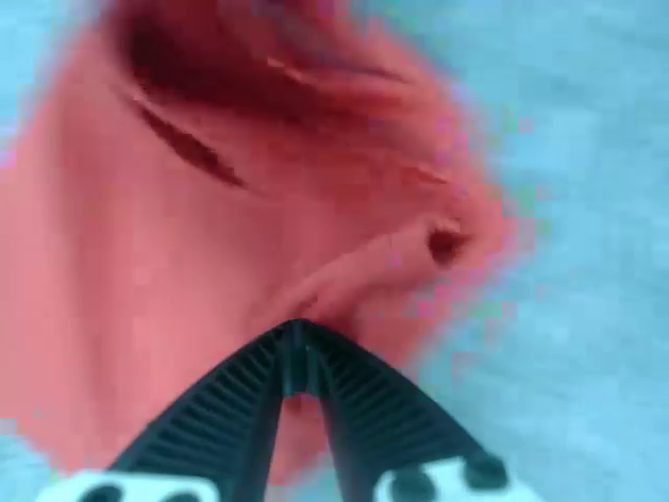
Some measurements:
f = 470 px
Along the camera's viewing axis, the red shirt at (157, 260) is 15.3 cm out.
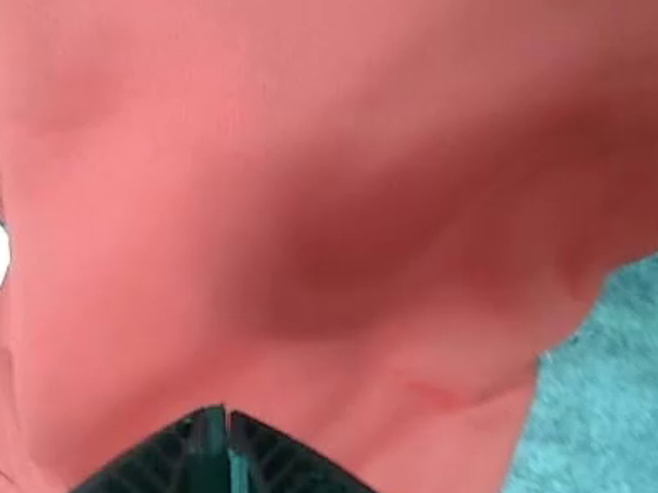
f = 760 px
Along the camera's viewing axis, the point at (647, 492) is 20.3 cm out.
